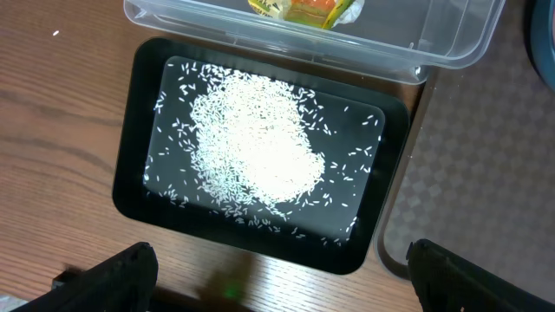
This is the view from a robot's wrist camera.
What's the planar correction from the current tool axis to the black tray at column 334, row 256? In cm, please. 6.2 to the right and 16.8 down
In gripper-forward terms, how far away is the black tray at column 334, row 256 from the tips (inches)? 6.4
